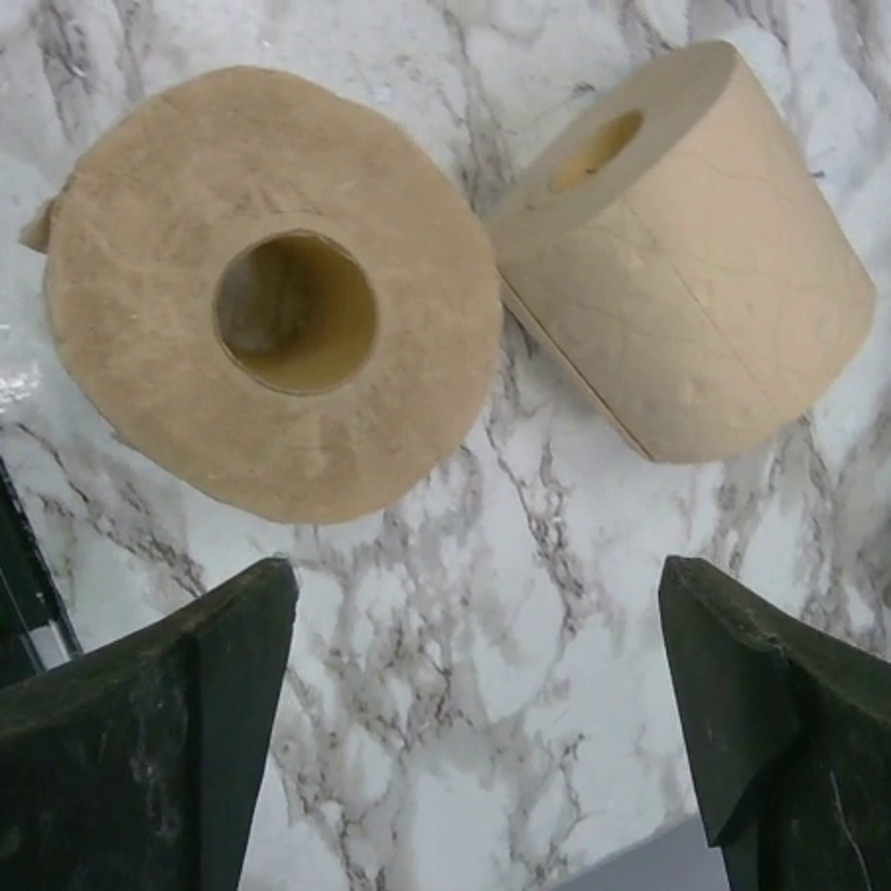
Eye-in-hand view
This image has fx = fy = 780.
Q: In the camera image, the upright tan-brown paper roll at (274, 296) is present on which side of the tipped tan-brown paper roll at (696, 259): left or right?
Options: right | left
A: left
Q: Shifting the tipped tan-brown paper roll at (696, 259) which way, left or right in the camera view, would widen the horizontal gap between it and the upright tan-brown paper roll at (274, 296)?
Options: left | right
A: right
